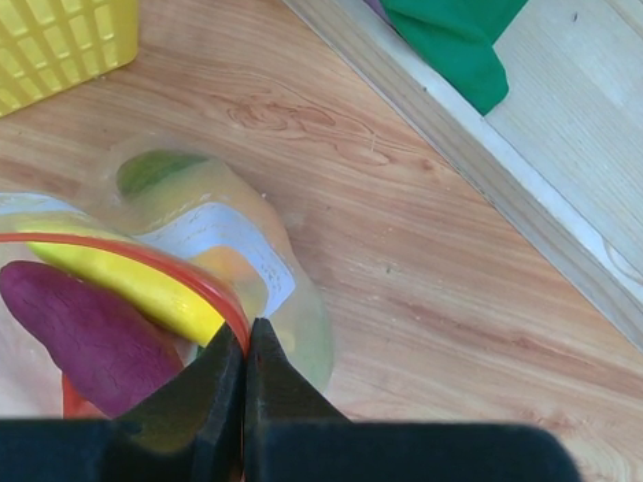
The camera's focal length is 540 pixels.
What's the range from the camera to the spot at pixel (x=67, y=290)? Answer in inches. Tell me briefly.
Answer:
Around 9.7 inches.
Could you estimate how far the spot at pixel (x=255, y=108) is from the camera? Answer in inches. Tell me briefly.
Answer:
Maybe 16.0 inches.
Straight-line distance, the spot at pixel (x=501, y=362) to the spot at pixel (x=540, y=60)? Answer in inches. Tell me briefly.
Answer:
About 9.7 inches apart.
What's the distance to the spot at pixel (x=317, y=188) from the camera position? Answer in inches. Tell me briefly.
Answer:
16.2 inches or so.
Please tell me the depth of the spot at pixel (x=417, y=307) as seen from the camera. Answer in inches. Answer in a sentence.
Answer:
It's 16.5 inches away.
